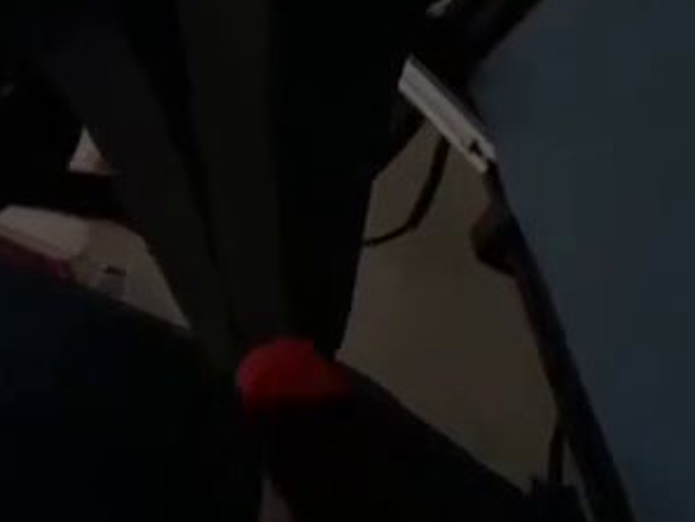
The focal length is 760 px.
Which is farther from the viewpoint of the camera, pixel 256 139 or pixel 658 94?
pixel 658 94

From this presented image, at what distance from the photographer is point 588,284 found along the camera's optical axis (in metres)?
0.435

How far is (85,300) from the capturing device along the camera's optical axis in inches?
94.27

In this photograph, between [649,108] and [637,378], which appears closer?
[637,378]

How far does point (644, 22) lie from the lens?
1.566 ft

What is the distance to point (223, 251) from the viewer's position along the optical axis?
8.5cm

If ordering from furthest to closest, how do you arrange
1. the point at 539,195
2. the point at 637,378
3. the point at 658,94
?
the point at 539,195 → the point at 658,94 → the point at 637,378

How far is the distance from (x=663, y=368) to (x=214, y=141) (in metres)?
0.336

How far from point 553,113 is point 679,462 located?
0.239m

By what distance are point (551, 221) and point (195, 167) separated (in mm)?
410

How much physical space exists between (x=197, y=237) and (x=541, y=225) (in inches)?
16.38

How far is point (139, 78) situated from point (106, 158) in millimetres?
11

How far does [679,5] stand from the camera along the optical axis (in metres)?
0.460

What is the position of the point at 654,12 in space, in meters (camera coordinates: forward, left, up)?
(0.473, -0.172, 0.143)

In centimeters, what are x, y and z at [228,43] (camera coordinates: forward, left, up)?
(8.8, 1.4, 2.6)

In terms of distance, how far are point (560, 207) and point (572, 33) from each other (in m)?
0.130

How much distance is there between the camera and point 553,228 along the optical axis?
47.2 centimetres

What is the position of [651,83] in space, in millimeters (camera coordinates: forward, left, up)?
(453, -163, 98)

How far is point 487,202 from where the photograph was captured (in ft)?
1.761

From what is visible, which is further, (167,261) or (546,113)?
(546,113)

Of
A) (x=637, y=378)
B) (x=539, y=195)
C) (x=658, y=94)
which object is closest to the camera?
(x=637, y=378)

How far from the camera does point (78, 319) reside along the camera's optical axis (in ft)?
7.686

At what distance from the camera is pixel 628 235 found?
42.6 centimetres
